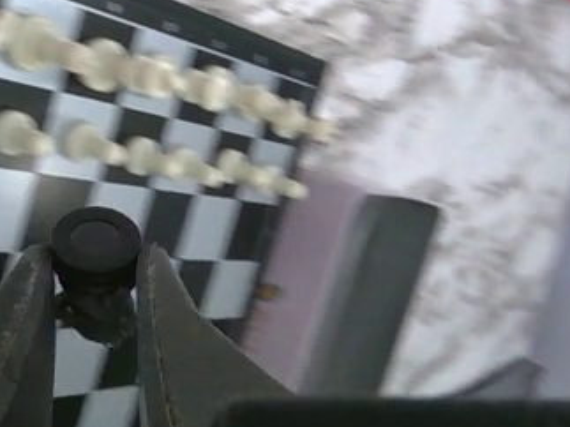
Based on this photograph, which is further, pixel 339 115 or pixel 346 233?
pixel 339 115

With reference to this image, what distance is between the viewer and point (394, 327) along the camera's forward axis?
50.6 cm

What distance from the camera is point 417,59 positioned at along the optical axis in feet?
1.674

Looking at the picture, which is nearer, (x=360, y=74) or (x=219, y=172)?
(x=219, y=172)

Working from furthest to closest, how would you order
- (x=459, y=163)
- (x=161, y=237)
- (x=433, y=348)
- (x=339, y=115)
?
1. (x=433, y=348)
2. (x=459, y=163)
3. (x=339, y=115)
4. (x=161, y=237)

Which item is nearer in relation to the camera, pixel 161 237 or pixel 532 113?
pixel 161 237

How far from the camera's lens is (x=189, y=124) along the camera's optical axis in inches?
13.09

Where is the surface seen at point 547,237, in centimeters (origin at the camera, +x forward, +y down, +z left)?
(84.8, 2.2, -26.2)

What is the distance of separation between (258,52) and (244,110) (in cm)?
2.8

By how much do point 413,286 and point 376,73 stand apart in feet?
0.441

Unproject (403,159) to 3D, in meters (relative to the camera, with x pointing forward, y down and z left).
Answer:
(0.540, -0.037, -0.077)

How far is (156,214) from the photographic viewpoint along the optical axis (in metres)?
0.333

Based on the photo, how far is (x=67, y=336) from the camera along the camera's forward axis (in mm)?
315

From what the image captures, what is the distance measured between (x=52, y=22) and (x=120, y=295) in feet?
0.503

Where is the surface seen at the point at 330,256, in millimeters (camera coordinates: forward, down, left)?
(407, 22, -22)

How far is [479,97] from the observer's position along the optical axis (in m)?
0.604

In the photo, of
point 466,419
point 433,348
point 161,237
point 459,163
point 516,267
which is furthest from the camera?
point 516,267

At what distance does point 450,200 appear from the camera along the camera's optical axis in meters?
0.625

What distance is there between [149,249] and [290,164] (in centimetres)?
27.0

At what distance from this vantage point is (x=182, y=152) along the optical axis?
0.328 m

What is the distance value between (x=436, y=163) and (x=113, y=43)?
351mm

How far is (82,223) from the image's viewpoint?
139 mm
